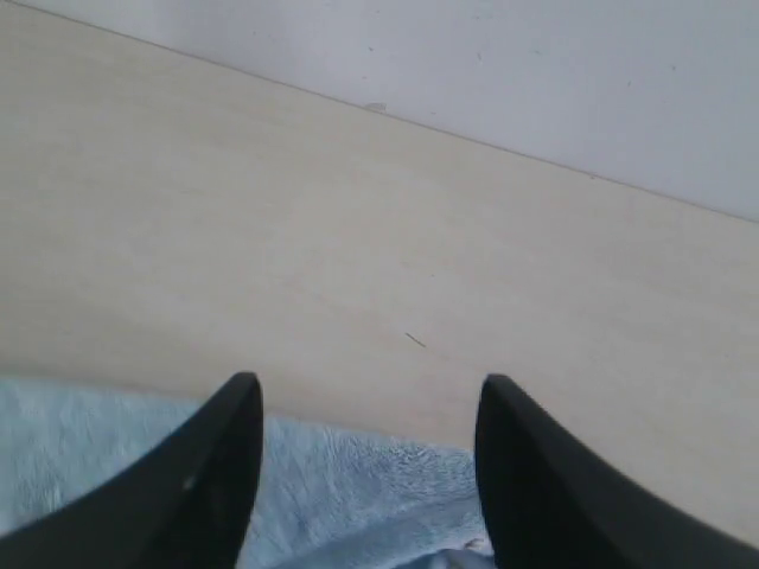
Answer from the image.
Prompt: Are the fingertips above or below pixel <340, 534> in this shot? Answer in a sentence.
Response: The fingertips appear above pixel <340, 534> in the shot.

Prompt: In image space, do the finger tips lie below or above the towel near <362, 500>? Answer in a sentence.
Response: In the 2D image, the finger tips are above the towel near <362, 500>.

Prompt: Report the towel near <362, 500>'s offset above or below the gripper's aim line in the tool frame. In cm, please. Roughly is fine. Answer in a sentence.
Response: The up/down offset of the towel near <362, 500> from the tool axis, in the gripper frame, is 19 cm down.

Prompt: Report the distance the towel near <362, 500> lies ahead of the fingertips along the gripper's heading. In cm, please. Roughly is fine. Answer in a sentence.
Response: Only counting the approach direction, the towel near <362, 500> is forward of the fingertip plane by 19 cm.

